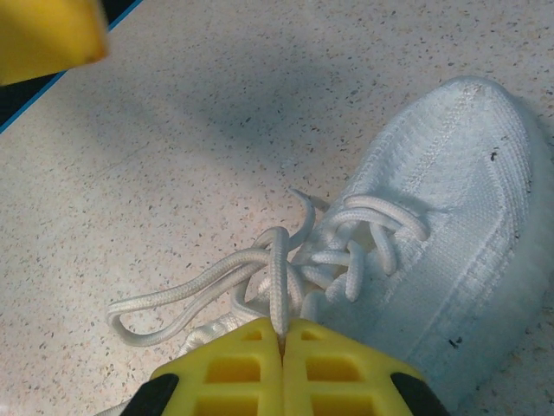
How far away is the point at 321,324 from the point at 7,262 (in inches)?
13.46

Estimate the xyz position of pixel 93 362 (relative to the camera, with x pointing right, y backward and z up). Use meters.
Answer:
(-0.119, -0.217, -0.098)

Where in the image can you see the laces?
(277, 260)

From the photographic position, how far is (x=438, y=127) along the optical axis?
0.536 ft

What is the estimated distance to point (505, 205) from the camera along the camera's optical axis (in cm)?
13.3

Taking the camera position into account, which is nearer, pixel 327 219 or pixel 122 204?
pixel 327 219

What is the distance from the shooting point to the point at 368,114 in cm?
22.5

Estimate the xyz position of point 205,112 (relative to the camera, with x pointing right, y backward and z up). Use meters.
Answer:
(-0.065, -0.303, 0.089)

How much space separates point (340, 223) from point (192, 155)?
0.18m

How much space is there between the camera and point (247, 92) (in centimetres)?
29.3

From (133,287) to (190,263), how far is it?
0.05 meters

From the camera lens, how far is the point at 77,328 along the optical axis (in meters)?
0.24

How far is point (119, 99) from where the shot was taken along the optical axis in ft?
1.27

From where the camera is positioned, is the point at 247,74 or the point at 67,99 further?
the point at 67,99

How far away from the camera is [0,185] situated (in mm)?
406

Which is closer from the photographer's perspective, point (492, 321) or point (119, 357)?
point (492, 321)

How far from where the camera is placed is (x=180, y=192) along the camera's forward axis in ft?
0.86

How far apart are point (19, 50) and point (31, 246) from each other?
273 mm
